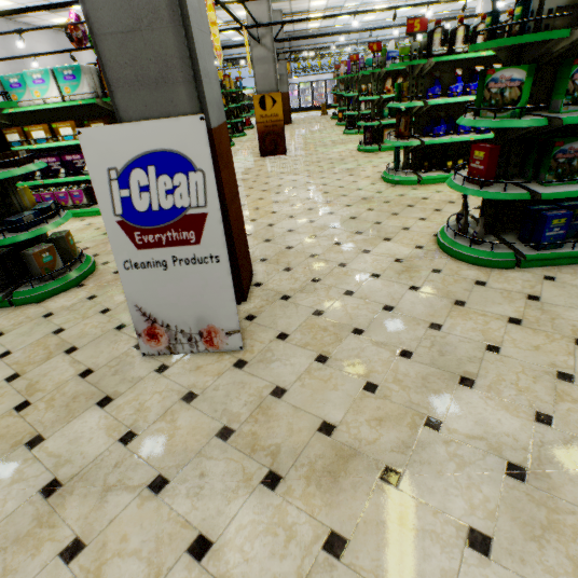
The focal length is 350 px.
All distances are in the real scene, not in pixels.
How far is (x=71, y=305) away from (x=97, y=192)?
6.21ft

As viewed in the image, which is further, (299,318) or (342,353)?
(299,318)

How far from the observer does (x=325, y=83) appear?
86.4 ft

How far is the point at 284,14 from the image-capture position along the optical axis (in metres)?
17.8

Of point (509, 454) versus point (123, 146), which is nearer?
point (509, 454)

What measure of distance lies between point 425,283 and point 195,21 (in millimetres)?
2843

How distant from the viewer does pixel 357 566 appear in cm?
143

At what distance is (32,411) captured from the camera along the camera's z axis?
2.44 meters

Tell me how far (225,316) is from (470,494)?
75.1 inches

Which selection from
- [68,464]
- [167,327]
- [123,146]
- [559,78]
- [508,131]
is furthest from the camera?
[508,131]

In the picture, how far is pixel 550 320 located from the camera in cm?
270

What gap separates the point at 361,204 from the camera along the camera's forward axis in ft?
19.0

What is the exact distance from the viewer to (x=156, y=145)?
230cm

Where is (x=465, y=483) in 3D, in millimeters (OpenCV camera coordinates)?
(884, 978, 1684)

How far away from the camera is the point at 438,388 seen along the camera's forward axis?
2.23m

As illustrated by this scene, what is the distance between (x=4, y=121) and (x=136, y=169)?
20.7ft

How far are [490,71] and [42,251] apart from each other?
4829mm

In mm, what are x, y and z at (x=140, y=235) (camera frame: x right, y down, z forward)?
(-1068, -379, 2514)

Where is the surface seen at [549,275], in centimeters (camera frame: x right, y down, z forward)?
(249, -12, 328)

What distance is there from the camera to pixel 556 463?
1.72 meters

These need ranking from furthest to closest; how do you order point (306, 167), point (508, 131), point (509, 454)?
point (306, 167)
point (508, 131)
point (509, 454)

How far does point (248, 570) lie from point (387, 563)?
0.60 metres

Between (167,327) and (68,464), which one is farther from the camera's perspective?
(167,327)
